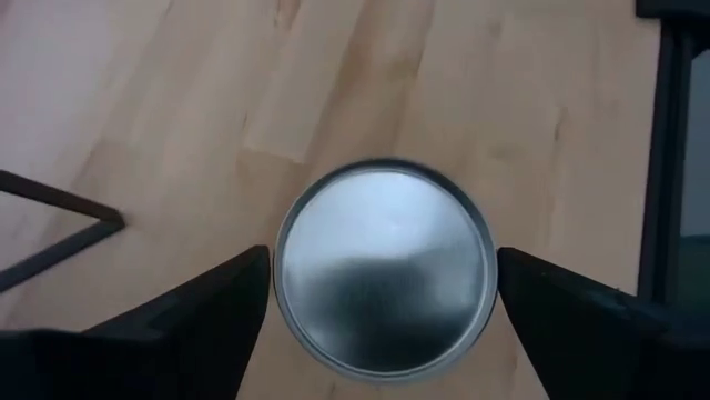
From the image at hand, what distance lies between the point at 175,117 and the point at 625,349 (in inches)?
9.83

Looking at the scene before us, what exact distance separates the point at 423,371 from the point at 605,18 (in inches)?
10.80

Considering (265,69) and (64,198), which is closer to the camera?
(64,198)

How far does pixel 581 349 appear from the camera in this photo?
0.238 ft

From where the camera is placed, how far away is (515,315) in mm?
96

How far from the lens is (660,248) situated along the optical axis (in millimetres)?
207

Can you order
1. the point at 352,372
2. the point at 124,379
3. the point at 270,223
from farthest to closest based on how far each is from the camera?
the point at 270,223, the point at 352,372, the point at 124,379

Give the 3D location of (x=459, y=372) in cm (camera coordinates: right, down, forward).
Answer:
(5.5, 9.0, 19.1)

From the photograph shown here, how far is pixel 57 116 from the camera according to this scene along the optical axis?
0.233 m

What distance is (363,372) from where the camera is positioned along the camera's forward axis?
4.06 inches

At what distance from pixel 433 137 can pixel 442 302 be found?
0.461ft

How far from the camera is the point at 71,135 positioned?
229mm

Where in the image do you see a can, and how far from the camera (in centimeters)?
(382, 267), 10.9 centimeters

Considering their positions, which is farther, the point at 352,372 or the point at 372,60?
the point at 372,60

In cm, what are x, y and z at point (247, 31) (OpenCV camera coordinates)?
(-7.6, -11.9, 24.7)

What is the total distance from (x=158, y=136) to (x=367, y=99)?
0.136 m

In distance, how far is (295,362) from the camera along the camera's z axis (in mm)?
193

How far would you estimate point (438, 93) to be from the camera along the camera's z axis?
233 millimetres
